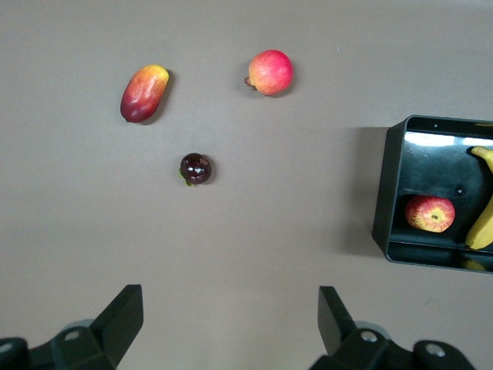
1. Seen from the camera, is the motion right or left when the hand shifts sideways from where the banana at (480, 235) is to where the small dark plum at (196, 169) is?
left
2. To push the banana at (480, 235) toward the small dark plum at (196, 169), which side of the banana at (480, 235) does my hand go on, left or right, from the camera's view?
right
